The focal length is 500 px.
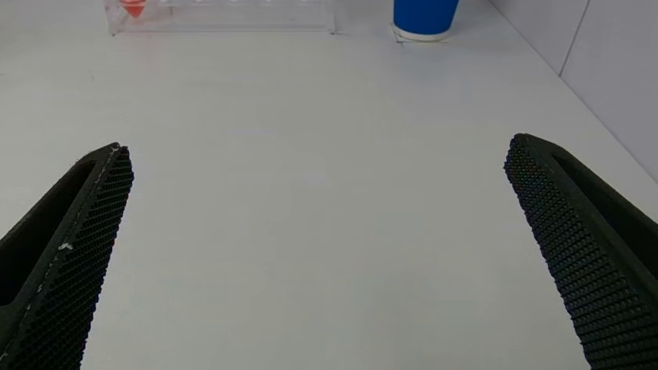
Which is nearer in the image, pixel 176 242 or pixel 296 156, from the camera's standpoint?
pixel 176 242

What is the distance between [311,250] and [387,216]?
5.6 cm

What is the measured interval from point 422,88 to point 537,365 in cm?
25.8

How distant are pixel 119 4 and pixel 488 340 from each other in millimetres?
463

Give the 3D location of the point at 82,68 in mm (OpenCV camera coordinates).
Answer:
(-229, -108, 438)

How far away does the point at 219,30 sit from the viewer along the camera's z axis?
51.3cm

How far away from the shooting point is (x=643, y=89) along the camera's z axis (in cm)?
36.6

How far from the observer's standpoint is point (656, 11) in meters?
0.350

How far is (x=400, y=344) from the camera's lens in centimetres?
24.5

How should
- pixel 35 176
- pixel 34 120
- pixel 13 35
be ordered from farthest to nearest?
pixel 13 35, pixel 34 120, pixel 35 176

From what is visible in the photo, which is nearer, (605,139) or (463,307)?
(463,307)

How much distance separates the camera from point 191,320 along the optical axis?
0.805 feet

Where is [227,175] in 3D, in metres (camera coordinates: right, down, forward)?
(-0.070, -0.006, 0.333)

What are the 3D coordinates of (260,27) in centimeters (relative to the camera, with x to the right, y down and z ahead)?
(-7.3, -16.7, 51.9)

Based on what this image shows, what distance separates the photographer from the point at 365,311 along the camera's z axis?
25.8cm

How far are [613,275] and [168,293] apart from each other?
219mm

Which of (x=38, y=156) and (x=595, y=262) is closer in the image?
(x=595, y=262)

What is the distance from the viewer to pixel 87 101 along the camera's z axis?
0.397 metres

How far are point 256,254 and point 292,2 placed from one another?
1.119 ft

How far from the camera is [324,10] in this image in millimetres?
534

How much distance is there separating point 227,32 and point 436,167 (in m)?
0.281

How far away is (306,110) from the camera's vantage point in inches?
15.82

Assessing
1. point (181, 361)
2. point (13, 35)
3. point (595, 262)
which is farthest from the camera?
point (13, 35)
